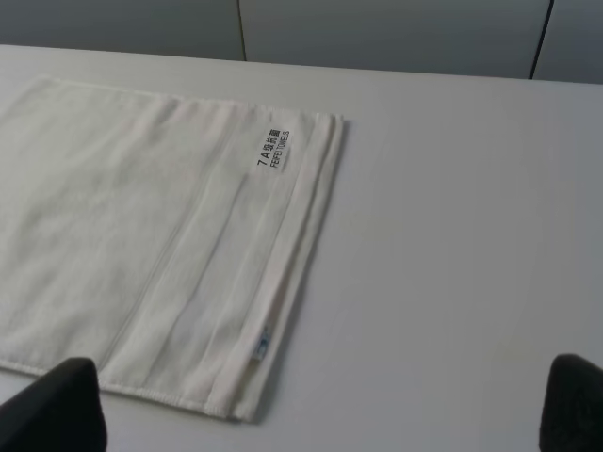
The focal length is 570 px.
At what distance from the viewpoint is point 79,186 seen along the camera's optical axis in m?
0.53

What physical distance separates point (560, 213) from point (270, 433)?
1.007 ft

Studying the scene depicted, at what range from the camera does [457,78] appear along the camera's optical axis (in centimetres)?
63.2

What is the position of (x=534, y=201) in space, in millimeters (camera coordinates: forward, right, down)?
(506, 202, -23)

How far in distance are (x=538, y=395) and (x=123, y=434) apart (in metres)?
0.28

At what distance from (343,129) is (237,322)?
0.24 m

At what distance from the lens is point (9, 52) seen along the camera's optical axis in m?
0.69

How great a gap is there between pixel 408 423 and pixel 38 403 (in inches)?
12.73

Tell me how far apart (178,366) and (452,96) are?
1.304ft

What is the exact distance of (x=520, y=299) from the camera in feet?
1.44

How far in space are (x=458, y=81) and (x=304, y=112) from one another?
0.570 feet

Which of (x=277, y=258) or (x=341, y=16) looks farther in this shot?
(x=341, y=16)

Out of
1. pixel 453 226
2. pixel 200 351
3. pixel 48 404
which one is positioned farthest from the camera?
pixel 453 226

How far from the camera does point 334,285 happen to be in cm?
45.1

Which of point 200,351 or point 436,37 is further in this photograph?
point 436,37

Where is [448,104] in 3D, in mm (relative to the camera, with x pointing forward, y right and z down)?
(601, 150, -128)

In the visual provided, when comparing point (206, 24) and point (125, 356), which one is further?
point (206, 24)

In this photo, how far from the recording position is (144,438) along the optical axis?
1.232ft

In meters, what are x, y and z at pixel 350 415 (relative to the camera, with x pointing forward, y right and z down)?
(0.382, 0.031, 0.125)

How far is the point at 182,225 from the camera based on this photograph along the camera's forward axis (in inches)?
19.61

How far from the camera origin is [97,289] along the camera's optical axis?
1.491ft

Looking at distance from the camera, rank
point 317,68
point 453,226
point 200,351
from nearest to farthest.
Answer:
point 200,351, point 453,226, point 317,68

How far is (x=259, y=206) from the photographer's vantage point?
20.07 inches
